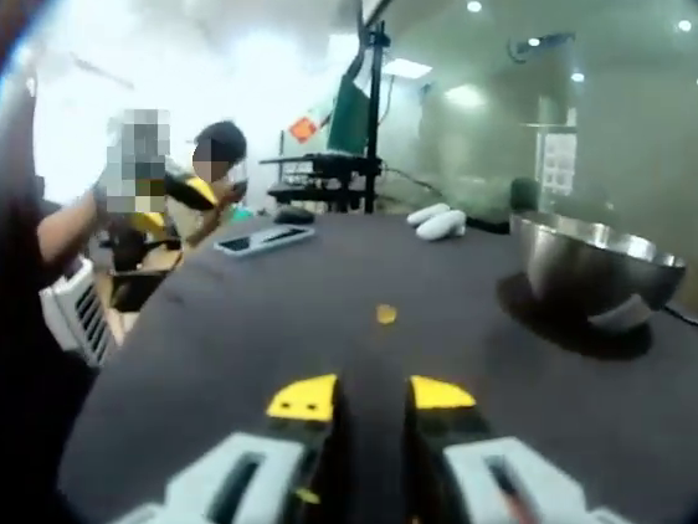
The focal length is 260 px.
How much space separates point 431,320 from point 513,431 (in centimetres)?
11.9

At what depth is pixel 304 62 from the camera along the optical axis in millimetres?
3176

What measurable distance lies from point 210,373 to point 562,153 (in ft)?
2.30

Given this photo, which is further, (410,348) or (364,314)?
(364,314)

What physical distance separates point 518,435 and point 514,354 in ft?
0.25

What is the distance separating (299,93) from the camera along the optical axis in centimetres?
343.7

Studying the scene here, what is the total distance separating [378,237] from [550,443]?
41.1 centimetres

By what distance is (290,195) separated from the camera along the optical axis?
1739 mm

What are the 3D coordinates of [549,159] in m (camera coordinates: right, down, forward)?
(0.470, -0.245, 0.448)

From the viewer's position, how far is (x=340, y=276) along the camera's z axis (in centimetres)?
29.1

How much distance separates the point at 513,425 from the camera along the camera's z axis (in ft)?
0.32

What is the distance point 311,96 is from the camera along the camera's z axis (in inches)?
136.84

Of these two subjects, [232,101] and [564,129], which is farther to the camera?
[232,101]

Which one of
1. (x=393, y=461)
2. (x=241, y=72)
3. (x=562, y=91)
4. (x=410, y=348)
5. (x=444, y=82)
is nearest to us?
(x=393, y=461)

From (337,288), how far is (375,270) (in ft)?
0.23

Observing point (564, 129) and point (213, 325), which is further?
point (564, 129)

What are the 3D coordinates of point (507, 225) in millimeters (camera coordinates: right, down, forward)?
(390, -91, 557)

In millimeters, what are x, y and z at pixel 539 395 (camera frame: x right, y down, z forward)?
(113, 83, 111)

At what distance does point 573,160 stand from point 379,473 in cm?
64.0

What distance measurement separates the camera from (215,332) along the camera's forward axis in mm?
180

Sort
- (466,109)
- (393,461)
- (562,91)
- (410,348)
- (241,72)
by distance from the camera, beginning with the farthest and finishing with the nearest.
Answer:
(241,72)
(466,109)
(562,91)
(410,348)
(393,461)

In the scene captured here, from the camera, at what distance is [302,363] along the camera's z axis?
0.15 m

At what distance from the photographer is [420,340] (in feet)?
0.59
